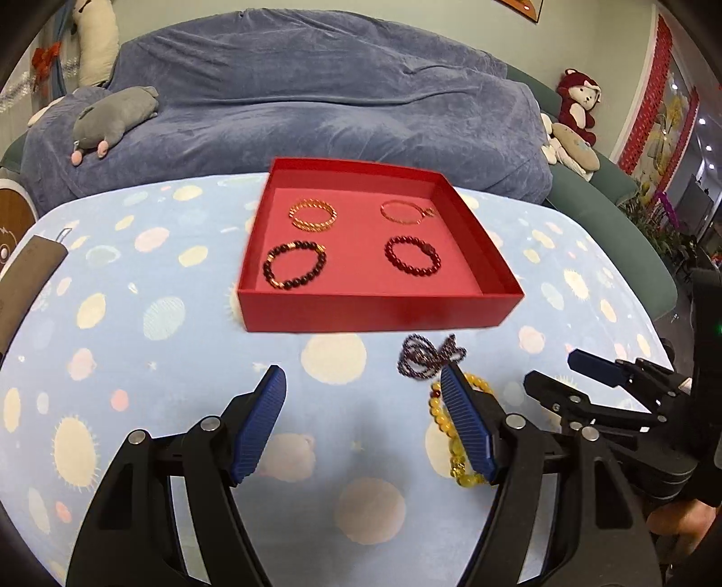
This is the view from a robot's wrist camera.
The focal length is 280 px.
Please compute the straight-line distance between pixel (562,351) and the tablecloth at (136,361). Give it in millimeters. No need to be exact. Write numbers in words.
four hundred twenty-six millimetres
How far off is the purple beads at (427,357) from the red tray at (379,312)? Give it in millimeters. No need to be exact. Write numbers in words.
fifty-eight millimetres
Need depth of the red tray at (379,312) from the camera. Give it in millimeters. No need to be exact. Write numbers in words.
two hundred nine millimetres
Tell me which of pixel (440,457) and pixel (303,337) is more distant from the lens.
pixel (303,337)
I'm trying to tell which is farther from the camera, the purple beads at (427,357) or pixel (403,491).
the purple beads at (427,357)
From this vantage point, how far off is the tablecloth at (136,361)? Give it in millimeters. No need to be exact. Write numbers in words.
one hundred sixty-nine millimetres
what is the distance from camera to pixel (562,351) minus the distance to pixel (247,295)
Give it in millimeters. No need to be exact. Write numbers in words.
seventy-eight millimetres
Range to pixel (213,412)? Give it in millimeters. No need to be exact. Write numbers in words.
one hundred sixty-three millimetres
